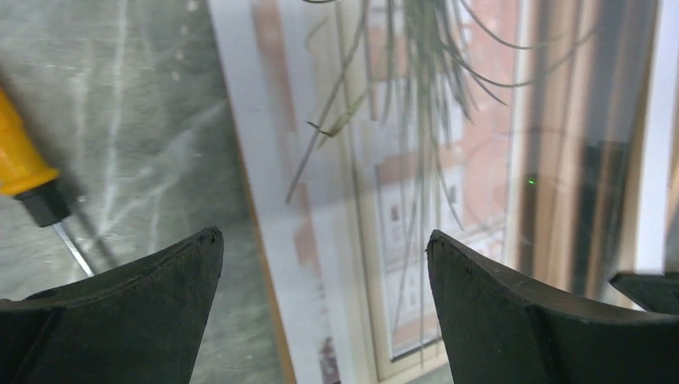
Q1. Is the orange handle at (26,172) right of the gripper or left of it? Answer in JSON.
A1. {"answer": "left"}

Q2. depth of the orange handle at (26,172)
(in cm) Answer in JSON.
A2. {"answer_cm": 12.7}

